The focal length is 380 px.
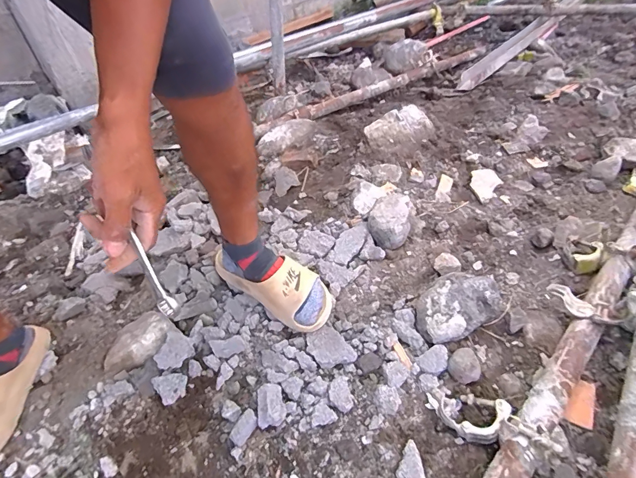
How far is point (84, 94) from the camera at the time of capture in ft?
5.35

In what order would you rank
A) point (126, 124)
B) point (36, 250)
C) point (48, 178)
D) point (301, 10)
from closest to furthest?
point (126, 124) < point (36, 250) < point (48, 178) < point (301, 10)

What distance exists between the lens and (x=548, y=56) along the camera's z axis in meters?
1.75

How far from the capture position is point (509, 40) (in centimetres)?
191.5

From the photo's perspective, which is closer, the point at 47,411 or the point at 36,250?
the point at 47,411

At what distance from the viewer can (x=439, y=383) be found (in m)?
0.66

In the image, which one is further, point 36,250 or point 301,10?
point 301,10

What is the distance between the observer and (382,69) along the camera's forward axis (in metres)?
1.77

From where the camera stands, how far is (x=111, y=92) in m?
0.34

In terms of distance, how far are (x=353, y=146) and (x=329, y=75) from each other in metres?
0.95

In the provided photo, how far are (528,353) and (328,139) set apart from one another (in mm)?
837

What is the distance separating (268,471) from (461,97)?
150.3cm

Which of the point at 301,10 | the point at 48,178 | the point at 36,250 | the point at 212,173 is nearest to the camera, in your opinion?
the point at 212,173

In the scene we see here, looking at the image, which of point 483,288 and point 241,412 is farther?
point 483,288

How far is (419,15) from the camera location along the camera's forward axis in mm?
2083

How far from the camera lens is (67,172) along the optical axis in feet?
4.77

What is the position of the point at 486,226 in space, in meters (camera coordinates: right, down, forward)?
(0.406, -0.029, 0.924)

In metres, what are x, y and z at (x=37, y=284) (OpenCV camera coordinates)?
(-0.691, 0.113, 0.943)

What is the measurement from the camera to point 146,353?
70.9 cm

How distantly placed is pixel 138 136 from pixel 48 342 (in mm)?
644

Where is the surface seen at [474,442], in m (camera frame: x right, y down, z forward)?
(0.242, 0.315, 0.593)

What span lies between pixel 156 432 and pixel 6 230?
1024 millimetres

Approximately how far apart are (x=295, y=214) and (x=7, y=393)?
0.64 metres
